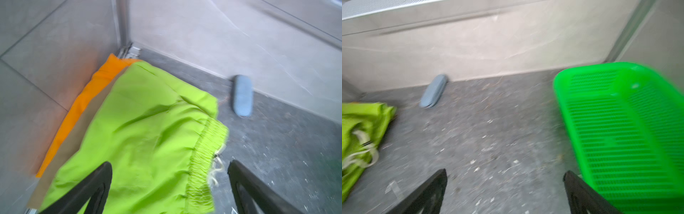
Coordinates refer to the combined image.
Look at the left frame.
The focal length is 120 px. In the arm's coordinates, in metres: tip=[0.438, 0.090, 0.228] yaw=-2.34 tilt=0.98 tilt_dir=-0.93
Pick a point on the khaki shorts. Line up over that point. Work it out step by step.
Khaki shorts: at (74, 140)
Going straight down, the gripper lands at: (153, 171)
Offset right in the image ≈ -0.134 m
Offset up in the image ≈ 0.043 m
Image right, in the arm's axes = (cos(yaw), sin(yaw)) = (cos(-2.34), sin(-2.34)) = (-0.696, -0.718)
Image up, in the arm's axes = (-sin(yaw), cos(yaw)) = (0.718, -0.696)
Move = offset right × image right + offset up × image up = -0.134 × (-0.696, -0.718) + 0.043 × (0.718, -0.696) = (0.124, 0.066) m
New position = tip + move = (0.438, 0.090) + (0.124, 0.066) = (0.562, 0.156) m
Length of the move = √(0.124² + 0.066²) = 0.140 m
Lined up to begin with (within 0.02 m)? 0.140 ≥ 0.02, so no
